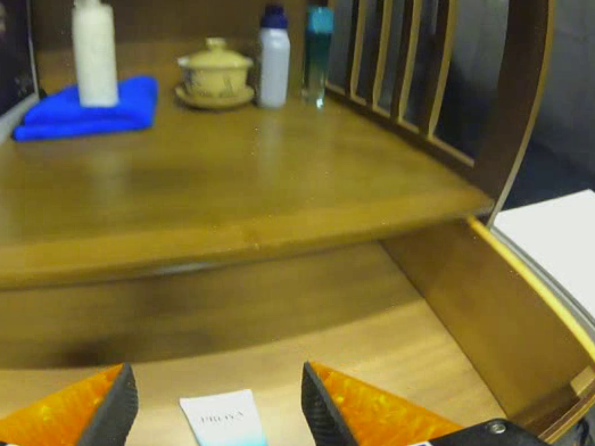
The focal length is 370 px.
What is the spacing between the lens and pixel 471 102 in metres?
1.025

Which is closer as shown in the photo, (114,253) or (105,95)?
(114,253)

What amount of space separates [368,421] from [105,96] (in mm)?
377

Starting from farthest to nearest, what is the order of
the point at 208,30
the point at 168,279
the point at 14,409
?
the point at 208,30 → the point at 168,279 → the point at 14,409

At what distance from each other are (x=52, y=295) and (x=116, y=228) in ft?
0.458

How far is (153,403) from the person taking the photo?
20.6 cm

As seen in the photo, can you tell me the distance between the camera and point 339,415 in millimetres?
103

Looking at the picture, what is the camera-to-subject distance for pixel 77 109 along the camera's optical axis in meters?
0.282

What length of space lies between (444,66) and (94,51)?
1.093ft

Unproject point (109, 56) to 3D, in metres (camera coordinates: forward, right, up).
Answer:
(0.303, -0.179, 0.194)

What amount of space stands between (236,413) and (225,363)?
0.046m

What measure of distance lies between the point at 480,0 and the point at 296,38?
838 millimetres

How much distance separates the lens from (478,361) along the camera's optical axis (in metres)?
0.265

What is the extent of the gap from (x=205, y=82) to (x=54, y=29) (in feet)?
0.735

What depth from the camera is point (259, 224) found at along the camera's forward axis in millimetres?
207

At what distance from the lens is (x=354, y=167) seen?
290mm

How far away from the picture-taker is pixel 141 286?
0.284 meters

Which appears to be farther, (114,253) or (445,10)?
(445,10)

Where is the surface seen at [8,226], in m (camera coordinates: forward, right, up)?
(0.167, -0.164, -0.004)

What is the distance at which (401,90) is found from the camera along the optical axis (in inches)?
14.03

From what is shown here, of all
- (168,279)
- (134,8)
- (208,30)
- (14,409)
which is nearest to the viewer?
(14,409)

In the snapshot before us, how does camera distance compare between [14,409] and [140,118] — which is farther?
[140,118]

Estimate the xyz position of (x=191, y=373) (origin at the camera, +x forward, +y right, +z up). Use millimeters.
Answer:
(230, -68, -120)
